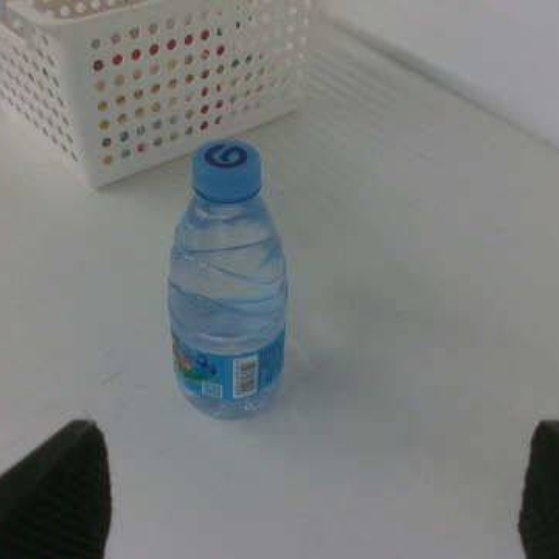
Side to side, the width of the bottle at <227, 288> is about 6.0 cm.
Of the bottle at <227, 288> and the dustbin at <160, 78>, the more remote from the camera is the dustbin.
